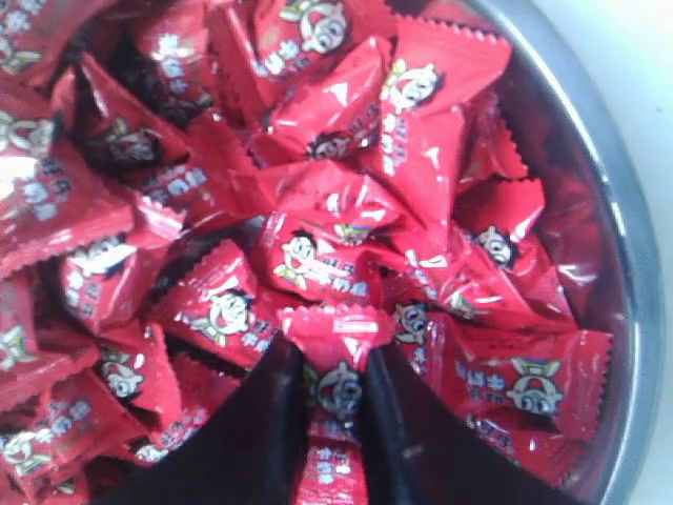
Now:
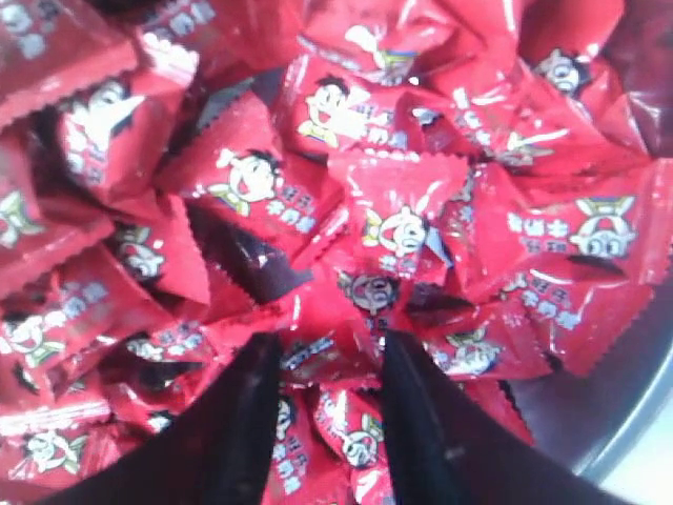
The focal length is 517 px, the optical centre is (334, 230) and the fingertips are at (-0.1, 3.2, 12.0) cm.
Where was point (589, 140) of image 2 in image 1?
[517, 308]
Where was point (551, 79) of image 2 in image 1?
[488, 250]
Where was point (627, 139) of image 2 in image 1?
[556, 306]
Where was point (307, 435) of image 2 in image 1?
out of view
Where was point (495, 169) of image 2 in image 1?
[444, 319]
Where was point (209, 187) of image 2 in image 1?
[192, 321]
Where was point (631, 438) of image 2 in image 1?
out of view
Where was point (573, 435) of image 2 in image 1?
out of view
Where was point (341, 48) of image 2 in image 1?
[308, 220]
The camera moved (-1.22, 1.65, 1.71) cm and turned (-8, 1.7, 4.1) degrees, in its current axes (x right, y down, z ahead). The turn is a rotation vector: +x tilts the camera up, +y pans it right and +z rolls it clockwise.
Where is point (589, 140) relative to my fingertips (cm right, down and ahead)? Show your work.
In image 1: (517, 308)
Lens distortion: small
Corrected for the turn = (517, 308) rotated by (8, -1.7, -4.1) degrees = (501, 222)
Parallax in x = 501 - 589 = -88 px
Pixels from centre = 501 - 334 = 167 px
Depth = (focal length * move right - pixels from centre * move ahead) / parallax = (517 * (-1.22) - 167 * 1.71) / (-88) = (-630.74 - 285.57) / (-88) = -916.31 / (-88) = 10.4 cm
Right of the camera = (x - centre x) * depth / focal length = (589 - 334) * 10.4 / 517 = 5.1 cm
Down from the camera = (y - centre y) * depth / focal length = (140 - 230) * 10.4 / 517 = -1.8 cm
From the fingertips = (right, down, depth) - fingertips = (5.1, -1.8, 10.4) - (-0.1, 3.2, 12.0) = (5.2, -5.0, -1.6) cm
Would the fingertips close on that exact spot? no
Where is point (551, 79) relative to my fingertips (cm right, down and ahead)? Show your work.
In image 1: (488, 250)
Lens distortion: small
Corrected for the turn = (488, 250) rotated by (8, -1.7, -4.1) degrees = (471, 167)
Parallax in y = 167 - 79 = 88 px
Pixels from centre = 167 - 230 = -63 px
Depth = (focal length * move down - pixels from centre * move ahead) / parallax = (517 * 1.65 - (-63) * 1.71) / 88 = (853.05 - (-107.73)) / 88 = 960.78 / 88 = 10.9 cm
Right of the camera = (x - centre x) * depth / focal length = (551 - 334) * 10.9 / 517 = 4.6 cm
Down from the camera = (y - centre y) * depth / focal length = (79 - 230) * 10.9 / 517 = -3.2 cm
From the fingertips = (right, down, depth) - fingertips = (4.6, -3.2, 10.9) - (-0.1, 3.2, 12.0) = (4.7, -6.4, -1.1) cm
Would the fingertips close on that exact spot? no
